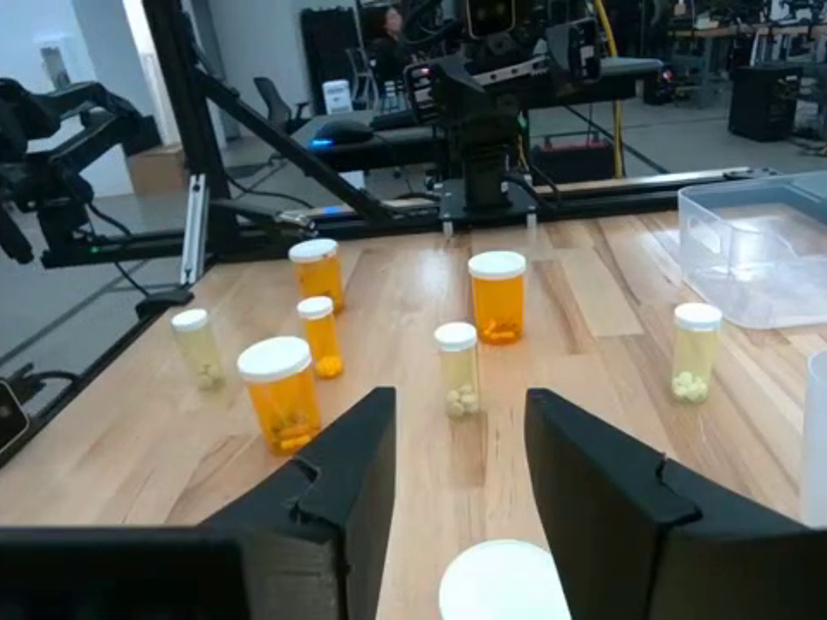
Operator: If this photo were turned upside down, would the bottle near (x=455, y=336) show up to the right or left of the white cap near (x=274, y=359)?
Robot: Left
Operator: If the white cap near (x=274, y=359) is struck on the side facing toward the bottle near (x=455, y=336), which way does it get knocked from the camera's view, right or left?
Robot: Left
